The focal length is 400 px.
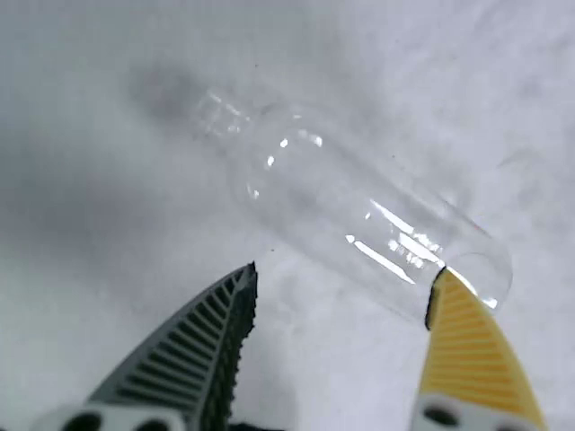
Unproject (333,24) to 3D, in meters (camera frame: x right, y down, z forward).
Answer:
(0.016, -0.068, 0.143)

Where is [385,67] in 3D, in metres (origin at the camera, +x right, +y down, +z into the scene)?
(0.035, -0.054, 0.148)

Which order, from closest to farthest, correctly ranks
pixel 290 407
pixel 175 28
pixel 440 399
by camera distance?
pixel 440 399
pixel 175 28
pixel 290 407

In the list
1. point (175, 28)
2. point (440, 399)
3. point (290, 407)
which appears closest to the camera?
point (440, 399)

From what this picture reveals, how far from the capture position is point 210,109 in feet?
0.496

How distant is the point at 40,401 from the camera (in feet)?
0.647

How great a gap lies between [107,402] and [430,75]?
0.467 feet

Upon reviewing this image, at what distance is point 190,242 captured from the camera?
0.169 m

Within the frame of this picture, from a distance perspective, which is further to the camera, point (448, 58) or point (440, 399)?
point (448, 58)

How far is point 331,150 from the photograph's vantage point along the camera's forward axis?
0.158m

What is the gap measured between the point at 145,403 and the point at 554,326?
185mm

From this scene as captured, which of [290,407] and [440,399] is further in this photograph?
[290,407]

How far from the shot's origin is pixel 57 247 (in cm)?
16.8

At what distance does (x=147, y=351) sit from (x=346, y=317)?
109 mm

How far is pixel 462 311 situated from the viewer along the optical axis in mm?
105

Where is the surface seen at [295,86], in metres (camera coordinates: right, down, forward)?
(0.002, -0.048, 0.150)

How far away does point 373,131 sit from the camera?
155 millimetres

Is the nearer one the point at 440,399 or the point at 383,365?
the point at 440,399

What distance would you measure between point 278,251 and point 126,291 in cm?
6.8

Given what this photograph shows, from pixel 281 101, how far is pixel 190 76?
0.034m

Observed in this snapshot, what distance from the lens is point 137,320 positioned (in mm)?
181

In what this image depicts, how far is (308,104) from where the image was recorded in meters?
0.152

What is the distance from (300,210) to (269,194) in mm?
15
